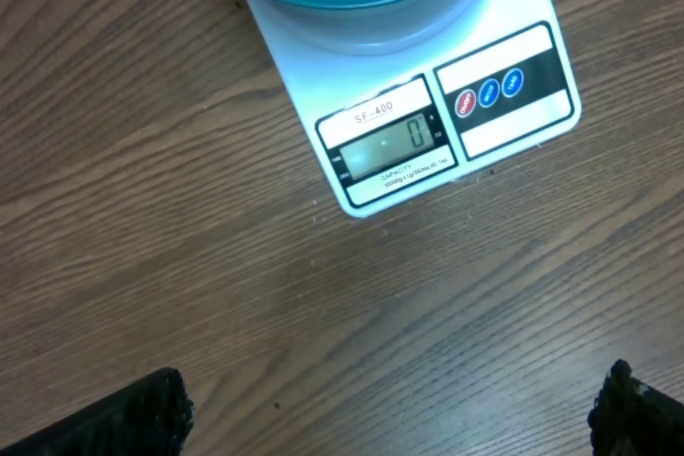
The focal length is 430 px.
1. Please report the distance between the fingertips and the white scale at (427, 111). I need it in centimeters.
around 18.5 cm
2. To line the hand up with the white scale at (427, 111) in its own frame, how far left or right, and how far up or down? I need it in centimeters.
right: 1.6 cm and up: 3.0 cm
